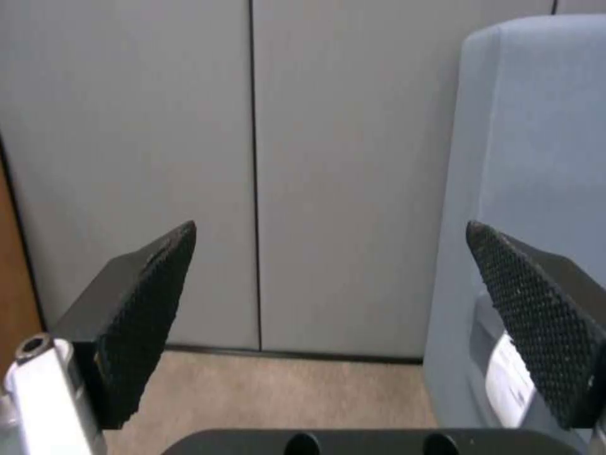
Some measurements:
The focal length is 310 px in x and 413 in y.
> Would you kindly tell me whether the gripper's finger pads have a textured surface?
Yes, they look textured.
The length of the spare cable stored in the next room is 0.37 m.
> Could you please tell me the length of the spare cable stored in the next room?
The spare cable is 0.37 m long.
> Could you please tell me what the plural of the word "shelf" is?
The plural is "shelves".
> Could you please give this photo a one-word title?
Gripper
> Of point (480, 71) and point (279, 141), which has the smaller depth?
The nearer one is point (480, 71).
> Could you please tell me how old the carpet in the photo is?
I'm sorry, but the carpet's age can't be told from the photo.
> Which one is deeper in the image, point (35, 325) or point (67, 119)?
Point (35, 325) is farther.
> What's the depth to point (156, 412)?
About 640 mm from the camera.
